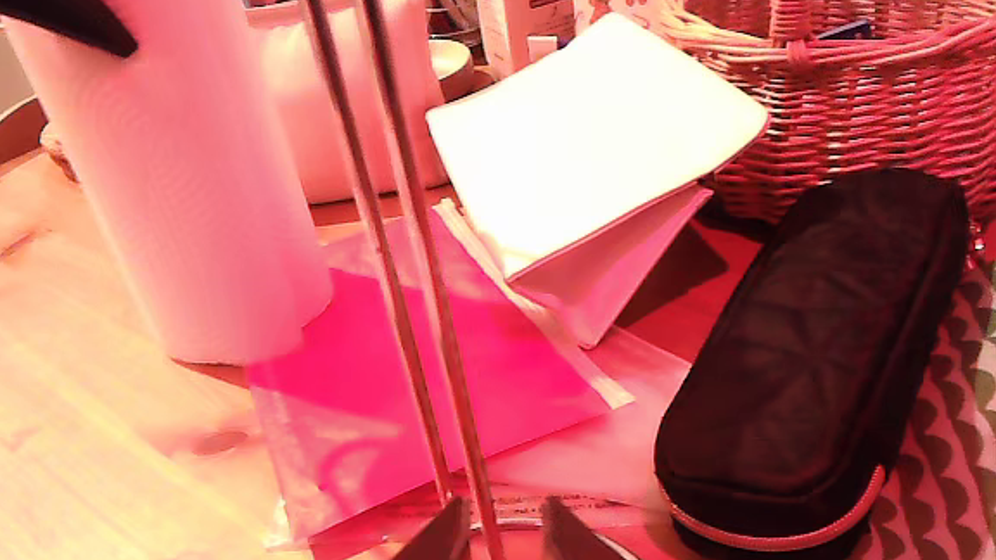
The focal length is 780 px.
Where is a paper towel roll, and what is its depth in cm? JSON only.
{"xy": [172, 130], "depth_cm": 35.9}
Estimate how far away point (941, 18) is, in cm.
48.6
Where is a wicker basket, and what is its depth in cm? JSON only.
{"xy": [932, 95], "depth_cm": 39.1}
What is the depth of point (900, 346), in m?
0.306
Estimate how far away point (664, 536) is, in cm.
32.3
